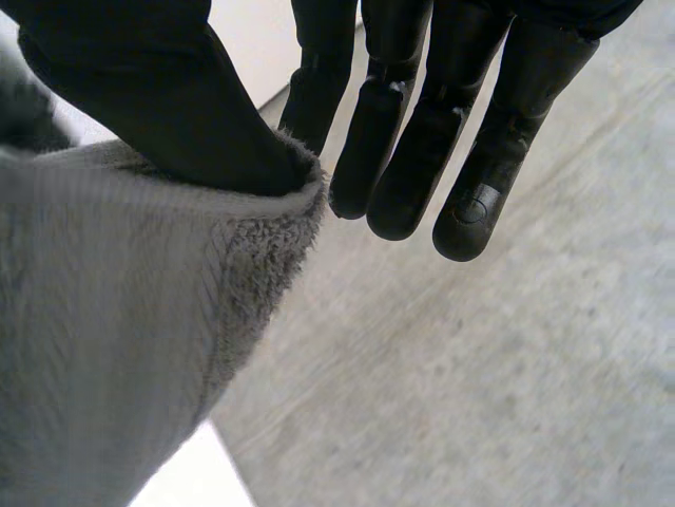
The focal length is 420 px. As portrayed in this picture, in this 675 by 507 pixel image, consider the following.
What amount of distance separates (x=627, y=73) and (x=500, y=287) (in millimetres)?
449

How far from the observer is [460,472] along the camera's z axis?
1.881 feet

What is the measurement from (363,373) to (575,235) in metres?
0.397

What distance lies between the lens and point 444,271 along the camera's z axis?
68.7 cm

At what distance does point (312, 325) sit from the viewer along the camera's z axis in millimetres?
724

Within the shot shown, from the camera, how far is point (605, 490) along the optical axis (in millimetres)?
517

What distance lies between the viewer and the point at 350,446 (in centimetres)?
63.1

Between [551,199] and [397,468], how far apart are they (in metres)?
0.485

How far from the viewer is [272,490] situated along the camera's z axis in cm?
64.2

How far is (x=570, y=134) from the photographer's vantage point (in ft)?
2.322

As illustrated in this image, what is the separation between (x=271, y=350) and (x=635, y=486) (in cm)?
54.3

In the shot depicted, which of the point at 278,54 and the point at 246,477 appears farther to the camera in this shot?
the point at 278,54

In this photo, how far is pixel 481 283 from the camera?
26.02 inches

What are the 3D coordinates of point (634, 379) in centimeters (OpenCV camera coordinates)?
(40.3, 17.3, 55.1)

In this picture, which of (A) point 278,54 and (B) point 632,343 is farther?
(A) point 278,54

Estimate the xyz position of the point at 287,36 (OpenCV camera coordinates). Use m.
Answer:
(-0.104, -0.478, 0.926)

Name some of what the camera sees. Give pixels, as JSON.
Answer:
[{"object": "towel", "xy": [107, 318]}]
